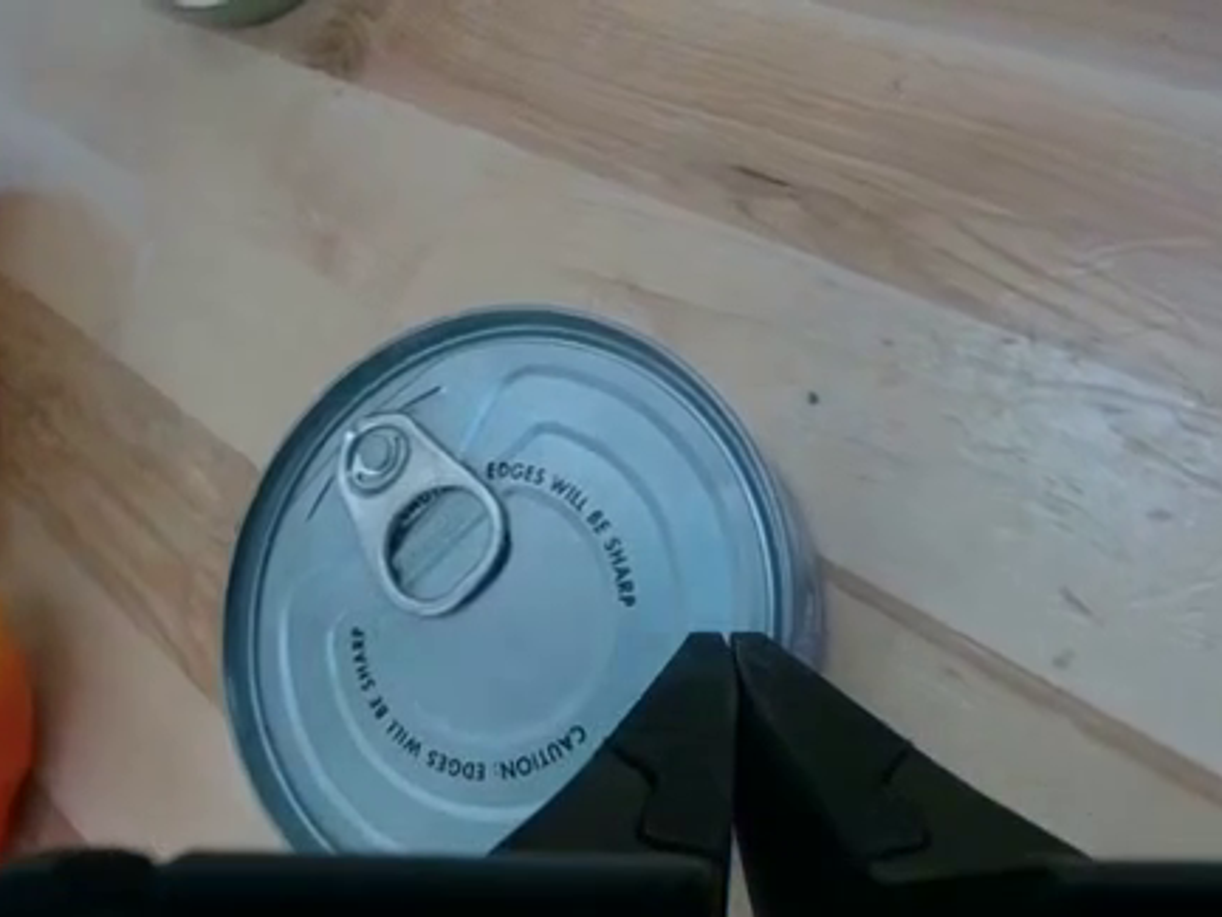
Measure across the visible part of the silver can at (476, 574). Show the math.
Actual span: about 8.5 cm
Opposite edges: (230, 715), (738, 426)
Span in pixels = sqrt((738 - 230)^2 + (715 - 426)^2) = 584 px
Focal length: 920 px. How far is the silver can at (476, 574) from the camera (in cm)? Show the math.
Depth = focal length * actual span / span in pixels = 920 * 8.5 / 584 = 13.4 cm
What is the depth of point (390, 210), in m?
0.202
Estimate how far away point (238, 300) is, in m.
0.218
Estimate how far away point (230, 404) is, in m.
0.211
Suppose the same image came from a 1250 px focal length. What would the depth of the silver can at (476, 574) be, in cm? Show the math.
Depth = focal length * actual span / span in pixels = 1250 * 8.5 / 584 = 18.2 cm
